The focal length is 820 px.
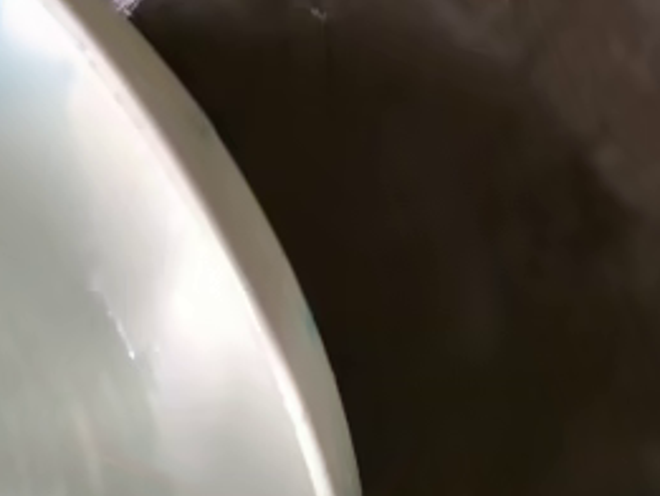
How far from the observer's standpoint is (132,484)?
11.9 cm

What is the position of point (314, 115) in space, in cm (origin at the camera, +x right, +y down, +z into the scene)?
(-0.2, -2.2, 13.5)

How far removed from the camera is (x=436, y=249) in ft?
0.43

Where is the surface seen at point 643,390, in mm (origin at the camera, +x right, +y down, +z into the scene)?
(47, 22, 121)

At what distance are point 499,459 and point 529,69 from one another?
0.06 metres

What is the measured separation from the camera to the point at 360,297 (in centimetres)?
13.5

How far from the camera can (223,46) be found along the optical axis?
5.51 inches

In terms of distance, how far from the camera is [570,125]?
0.401 feet

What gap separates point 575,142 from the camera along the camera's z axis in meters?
0.12

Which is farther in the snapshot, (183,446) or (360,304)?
(360,304)

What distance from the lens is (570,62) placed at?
0.12 metres

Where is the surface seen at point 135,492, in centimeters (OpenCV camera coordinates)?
(-2.8, 3.5, 11.9)

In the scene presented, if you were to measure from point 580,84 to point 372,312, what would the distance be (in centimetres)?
4.8

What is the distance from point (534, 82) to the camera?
0.405 ft

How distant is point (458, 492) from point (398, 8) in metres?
0.08

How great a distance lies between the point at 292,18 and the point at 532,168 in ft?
0.15

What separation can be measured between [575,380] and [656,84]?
4.6cm

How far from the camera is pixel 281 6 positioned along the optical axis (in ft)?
0.45

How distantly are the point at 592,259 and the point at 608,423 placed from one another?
0.083ft
